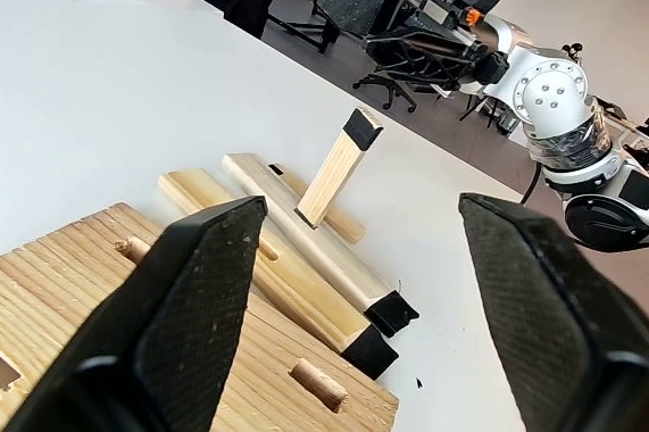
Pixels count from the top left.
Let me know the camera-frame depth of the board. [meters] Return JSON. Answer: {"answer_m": 0.181}
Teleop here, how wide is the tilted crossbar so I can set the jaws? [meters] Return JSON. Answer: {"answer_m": 0.026}
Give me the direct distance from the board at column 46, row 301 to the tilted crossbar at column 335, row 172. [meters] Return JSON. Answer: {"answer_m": 0.197}
